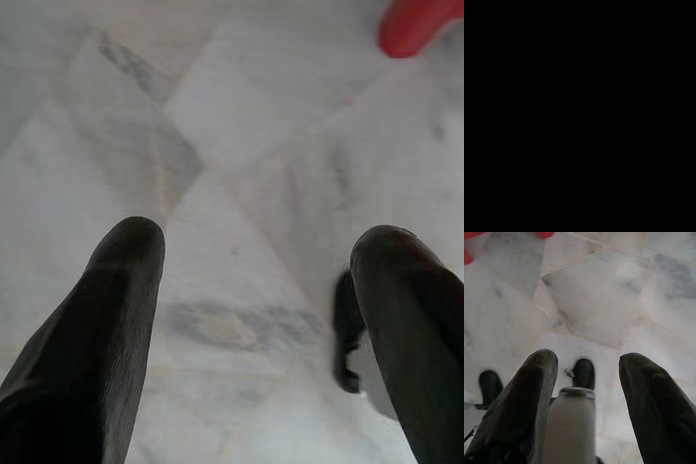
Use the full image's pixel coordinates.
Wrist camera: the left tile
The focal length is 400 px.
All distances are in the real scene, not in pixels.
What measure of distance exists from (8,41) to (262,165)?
64.4 cm

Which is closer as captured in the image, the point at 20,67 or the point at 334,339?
the point at 334,339

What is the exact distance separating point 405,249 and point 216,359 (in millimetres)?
628

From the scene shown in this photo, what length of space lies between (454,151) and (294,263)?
321 mm

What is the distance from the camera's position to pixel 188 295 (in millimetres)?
683

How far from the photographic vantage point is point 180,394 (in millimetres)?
680

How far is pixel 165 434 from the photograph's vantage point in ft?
2.24

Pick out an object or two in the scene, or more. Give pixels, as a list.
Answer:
- red stool leg (421, 21)

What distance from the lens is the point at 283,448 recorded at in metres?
0.66

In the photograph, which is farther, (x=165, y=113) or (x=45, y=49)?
(x=45, y=49)

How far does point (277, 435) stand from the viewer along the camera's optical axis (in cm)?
65.9

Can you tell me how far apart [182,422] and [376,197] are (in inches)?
19.94

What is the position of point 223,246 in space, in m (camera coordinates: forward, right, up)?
(0.679, -0.015, -0.023)

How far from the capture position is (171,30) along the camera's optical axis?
725mm

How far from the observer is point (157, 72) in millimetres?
719

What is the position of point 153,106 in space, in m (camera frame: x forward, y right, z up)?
(0.713, -0.144, 0.230)

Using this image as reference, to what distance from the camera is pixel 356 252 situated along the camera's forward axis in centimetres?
10.5
